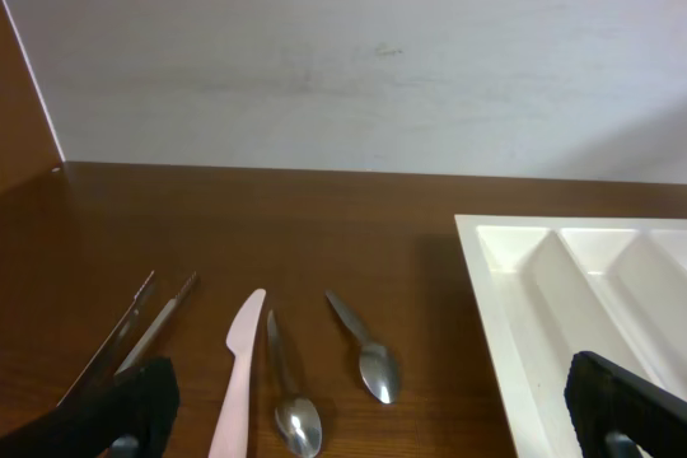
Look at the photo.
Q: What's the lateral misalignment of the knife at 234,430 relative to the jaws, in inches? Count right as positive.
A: -3.5
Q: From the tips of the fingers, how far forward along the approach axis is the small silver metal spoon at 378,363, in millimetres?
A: 146
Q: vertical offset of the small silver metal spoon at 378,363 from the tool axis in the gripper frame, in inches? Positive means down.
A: 5.4
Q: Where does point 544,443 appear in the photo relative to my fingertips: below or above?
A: below
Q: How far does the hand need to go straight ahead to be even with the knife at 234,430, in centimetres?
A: 10.7
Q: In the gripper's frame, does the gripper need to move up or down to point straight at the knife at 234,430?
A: down
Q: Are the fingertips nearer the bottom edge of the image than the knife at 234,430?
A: no
